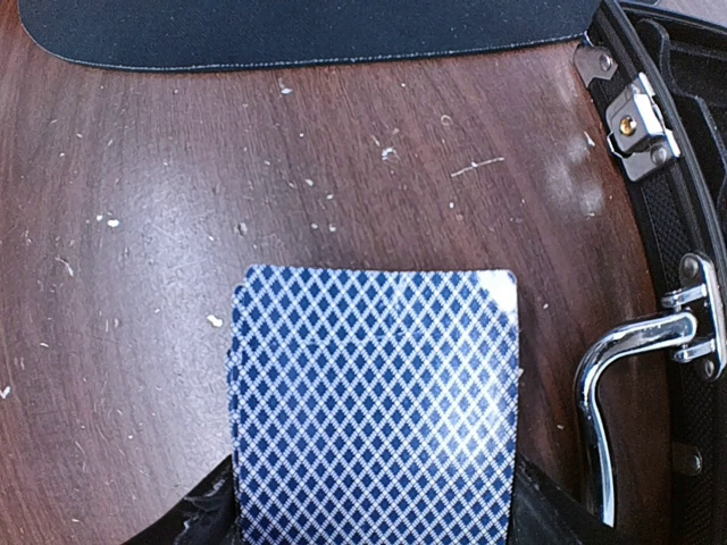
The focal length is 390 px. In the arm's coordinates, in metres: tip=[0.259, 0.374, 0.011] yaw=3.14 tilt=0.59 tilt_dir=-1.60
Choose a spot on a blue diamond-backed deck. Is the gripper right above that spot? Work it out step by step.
Blue diamond-backed deck: at (372, 379)
Spot straight below the gripper: (375, 476)
Error right in the image ≈ 0.000 m
Error up in the image ≈ 0.028 m
Image right, in the arm's axes = (cos(yaw), sin(yaw)) = (cos(3.14), sin(3.14)) = (-1.000, 0.002)
Image up, in the arm's axes = (-sin(yaw), cos(yaw)) = (-0.002, -1.000)
Move = error right × image right + error up × image up = 0.000 × (-1.000, 0.002) + 0.028 × (-0.002, -1.000) = (0.000, -0.028) m
Goal = tip + move = (0.259, 0.374) + (0.000, -0.028) = (0.259, 0.346) m
Distance to move = √(0.000² + (-0.028)²) = 0.028 m
Lined up (within 0.02 m)? 0.028 ≥ 0.02, so no
